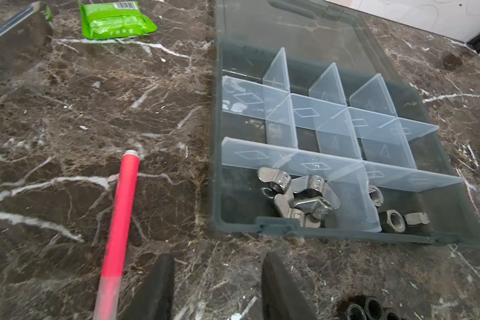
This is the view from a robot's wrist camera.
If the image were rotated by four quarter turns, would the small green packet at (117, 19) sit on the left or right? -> left
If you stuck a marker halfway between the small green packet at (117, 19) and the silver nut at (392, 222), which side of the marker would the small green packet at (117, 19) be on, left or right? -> left
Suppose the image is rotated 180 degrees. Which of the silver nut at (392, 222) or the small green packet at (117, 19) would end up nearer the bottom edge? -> the small green packet
